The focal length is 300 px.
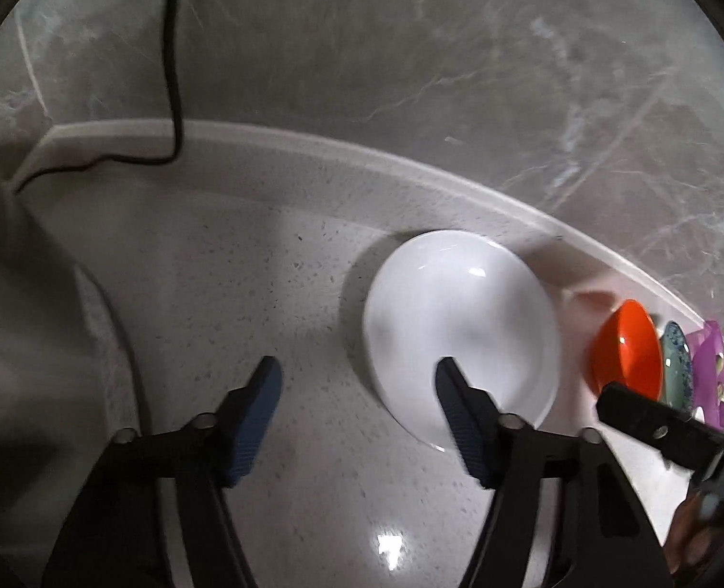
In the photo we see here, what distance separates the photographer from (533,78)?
9.5 centimetres

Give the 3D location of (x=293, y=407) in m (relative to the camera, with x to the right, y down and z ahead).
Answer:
(-0.041, 0.068, 0.164)

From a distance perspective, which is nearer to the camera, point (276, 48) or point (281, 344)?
point (276, 48)

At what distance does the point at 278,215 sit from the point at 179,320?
0.346 feet

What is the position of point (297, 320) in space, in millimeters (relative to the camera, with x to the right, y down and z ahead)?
(-42, 17, 185)

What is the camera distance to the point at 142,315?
0.16 m

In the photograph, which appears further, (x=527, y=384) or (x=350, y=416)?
(x=527, y=384)

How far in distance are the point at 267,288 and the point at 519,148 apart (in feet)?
0.60

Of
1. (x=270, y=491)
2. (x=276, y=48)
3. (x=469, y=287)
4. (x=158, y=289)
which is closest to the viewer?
(x=276, y=48)

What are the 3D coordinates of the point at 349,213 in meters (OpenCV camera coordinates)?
(-0.009, -0.059, 0.212)

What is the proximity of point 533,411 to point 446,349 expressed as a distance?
9.5 centimetres

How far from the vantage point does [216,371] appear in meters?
0.16

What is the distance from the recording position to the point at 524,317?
222 mm

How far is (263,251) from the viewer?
0.20m

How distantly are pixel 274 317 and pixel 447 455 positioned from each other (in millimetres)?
147

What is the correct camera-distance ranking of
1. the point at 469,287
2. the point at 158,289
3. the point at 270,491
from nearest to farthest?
1. the point at 270,491
2. the point at 158,289
3. the point at 469,287

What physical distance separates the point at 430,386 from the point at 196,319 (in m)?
0.16

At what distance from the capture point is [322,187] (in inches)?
7.42

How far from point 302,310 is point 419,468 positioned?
12.9 cm

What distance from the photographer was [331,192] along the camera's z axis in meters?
0.19

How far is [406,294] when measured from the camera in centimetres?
20.6

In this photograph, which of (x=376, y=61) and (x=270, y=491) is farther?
(x=270, y=491)

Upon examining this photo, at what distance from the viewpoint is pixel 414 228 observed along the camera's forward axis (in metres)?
0.22
